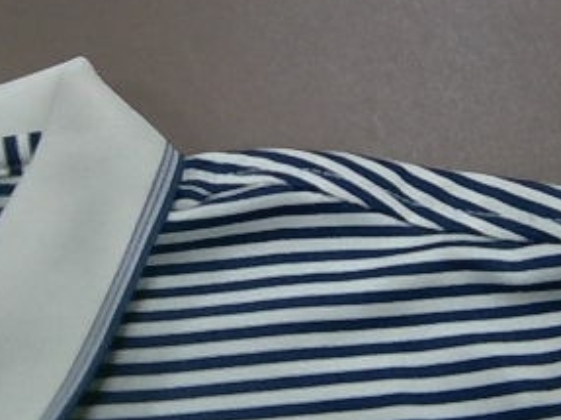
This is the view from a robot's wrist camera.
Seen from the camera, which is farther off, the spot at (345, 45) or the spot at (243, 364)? spot at (345, 45)
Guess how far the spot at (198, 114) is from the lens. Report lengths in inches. 9.7
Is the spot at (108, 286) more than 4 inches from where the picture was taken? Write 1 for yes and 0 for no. 1
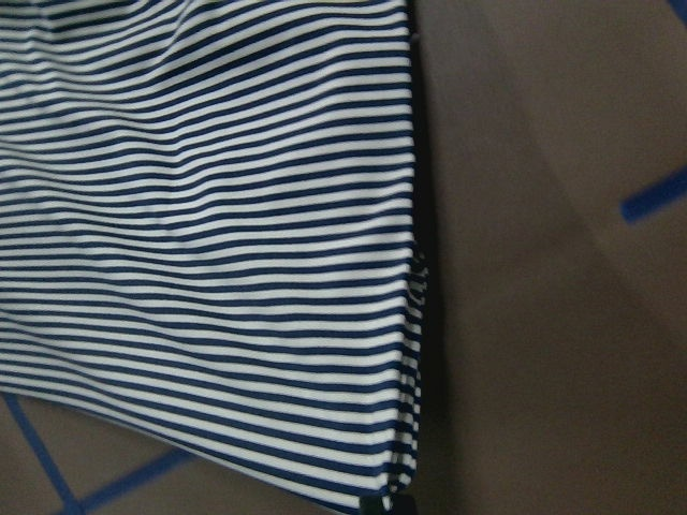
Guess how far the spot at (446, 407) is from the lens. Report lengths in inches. 9.0
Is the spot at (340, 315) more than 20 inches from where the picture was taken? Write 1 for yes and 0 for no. 0
